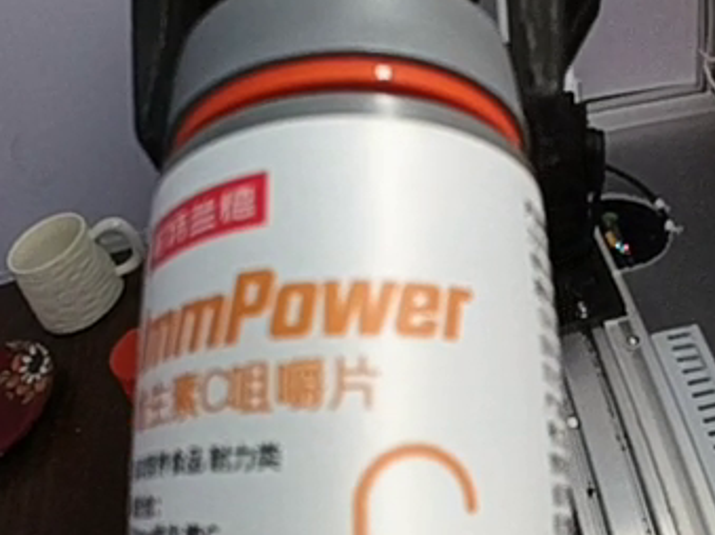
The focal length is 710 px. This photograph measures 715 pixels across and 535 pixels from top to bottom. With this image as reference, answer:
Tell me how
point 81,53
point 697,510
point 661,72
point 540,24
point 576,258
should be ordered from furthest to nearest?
point 661,72 → point 81,53 → point 576,258 → point 697,510 → point 540,24

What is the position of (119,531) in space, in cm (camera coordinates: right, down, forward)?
(-18.0, 19.8, 48.8)

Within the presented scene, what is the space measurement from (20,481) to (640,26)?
74.8cm

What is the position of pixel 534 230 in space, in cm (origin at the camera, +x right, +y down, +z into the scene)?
(2.0, -0.4, 7.9)

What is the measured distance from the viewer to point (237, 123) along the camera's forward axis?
7.5 cm

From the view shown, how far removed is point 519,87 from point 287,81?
3.5cm

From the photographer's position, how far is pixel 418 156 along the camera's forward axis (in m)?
0.071

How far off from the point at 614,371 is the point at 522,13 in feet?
1.427

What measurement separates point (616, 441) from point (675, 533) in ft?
0.260

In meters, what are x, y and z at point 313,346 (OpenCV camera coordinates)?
(-0.004, 0.007, 0.063)

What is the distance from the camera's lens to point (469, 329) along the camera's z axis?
6.6cm

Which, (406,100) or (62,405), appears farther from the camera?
(62,405)

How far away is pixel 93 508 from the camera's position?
508 mm

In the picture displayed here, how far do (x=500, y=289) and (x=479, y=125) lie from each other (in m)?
0.019

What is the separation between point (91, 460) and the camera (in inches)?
21.54

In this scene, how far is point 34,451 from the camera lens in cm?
56.7

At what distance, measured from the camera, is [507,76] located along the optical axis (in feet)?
0.285

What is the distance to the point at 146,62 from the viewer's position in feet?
0.350

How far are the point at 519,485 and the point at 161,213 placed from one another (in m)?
0.049

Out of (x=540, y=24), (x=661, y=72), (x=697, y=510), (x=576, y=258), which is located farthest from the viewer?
(x=661, y=72)

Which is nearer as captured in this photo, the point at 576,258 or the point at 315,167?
the point at 315,167

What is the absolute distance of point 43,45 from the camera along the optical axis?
0.663m

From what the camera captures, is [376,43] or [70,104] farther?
[70,104]
